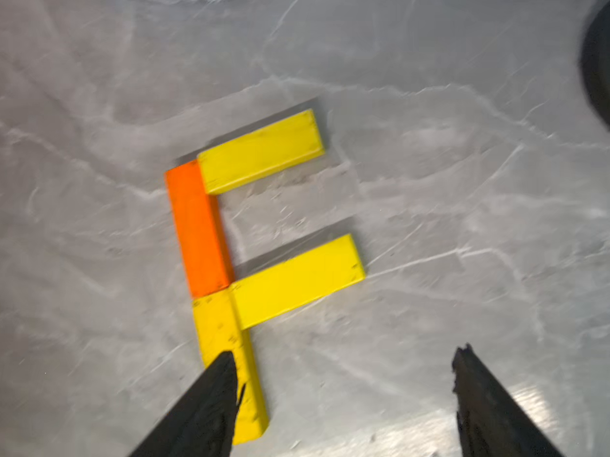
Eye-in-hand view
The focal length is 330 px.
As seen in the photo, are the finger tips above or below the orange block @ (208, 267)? The finger tips appear below the orange block @ (208, 267) in the photo.
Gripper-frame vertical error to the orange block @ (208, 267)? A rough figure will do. For the arm to point straight at the orange block @ (208, 267), its up/down shift in gripper coordinates is 6 cm down.
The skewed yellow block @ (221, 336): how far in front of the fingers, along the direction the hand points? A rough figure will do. 9 cm in the pointing direction.
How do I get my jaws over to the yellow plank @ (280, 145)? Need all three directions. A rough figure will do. Estimate: 5 cm to the left, 1 cm up and 16 cm forward.
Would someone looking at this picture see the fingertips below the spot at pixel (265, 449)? No.
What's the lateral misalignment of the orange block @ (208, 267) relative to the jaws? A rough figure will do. 10 cm to the left, roughly.
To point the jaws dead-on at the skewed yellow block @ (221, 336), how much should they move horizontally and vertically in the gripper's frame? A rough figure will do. To line the gripper up with the skewed yellow block @ (221, 336) in its own frame, it should move 9 cm to the left and 10 cm down.
